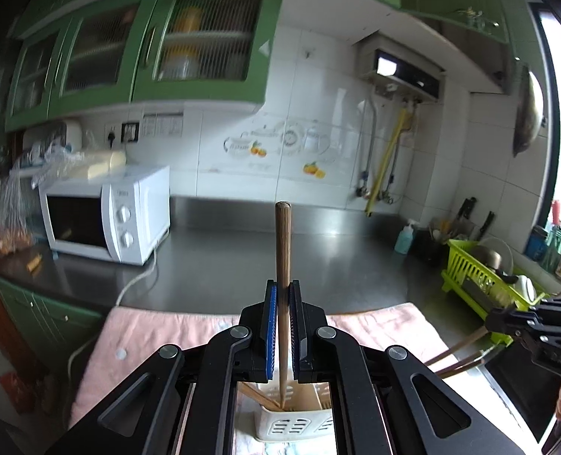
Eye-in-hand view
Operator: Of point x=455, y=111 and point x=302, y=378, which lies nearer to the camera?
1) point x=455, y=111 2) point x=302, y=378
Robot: 2
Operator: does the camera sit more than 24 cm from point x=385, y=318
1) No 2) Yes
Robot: 2
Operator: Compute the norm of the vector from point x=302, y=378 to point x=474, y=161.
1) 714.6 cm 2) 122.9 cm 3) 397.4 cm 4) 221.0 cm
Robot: 2
